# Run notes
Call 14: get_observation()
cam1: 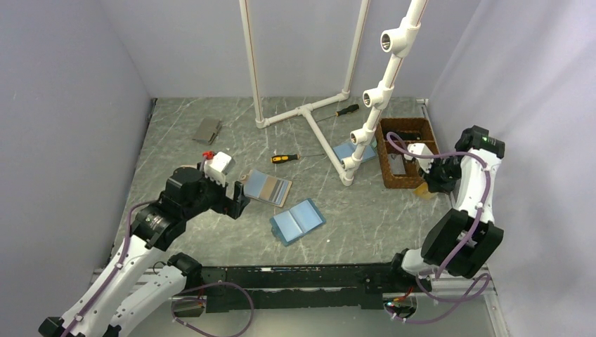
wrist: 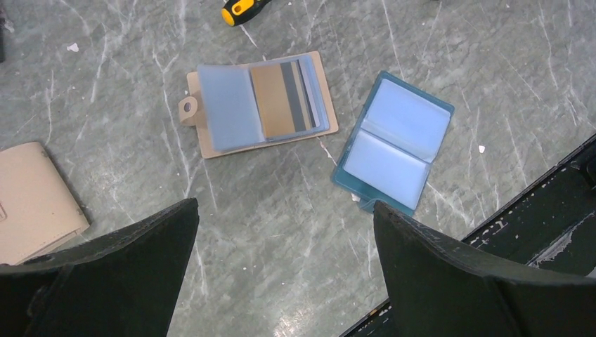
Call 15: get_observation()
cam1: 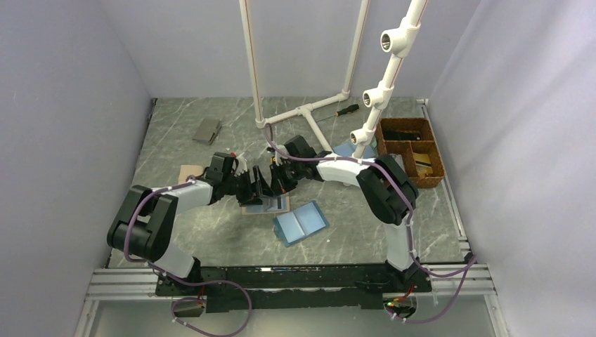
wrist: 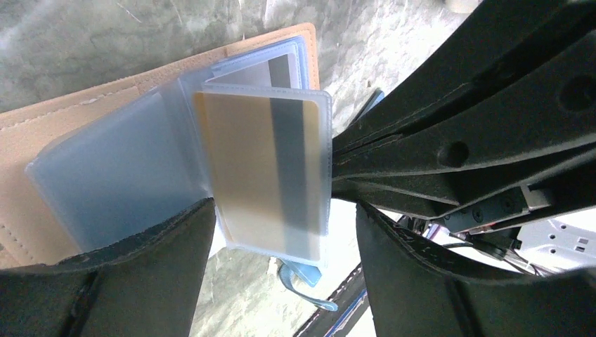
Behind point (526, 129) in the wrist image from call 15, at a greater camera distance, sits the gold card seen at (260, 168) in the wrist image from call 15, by 5 cm.
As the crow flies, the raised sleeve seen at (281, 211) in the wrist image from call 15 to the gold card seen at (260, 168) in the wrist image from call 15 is 2 cm.
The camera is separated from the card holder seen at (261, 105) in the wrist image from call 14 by 35 cm.
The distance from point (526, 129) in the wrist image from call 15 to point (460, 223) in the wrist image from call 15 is 7 cm.
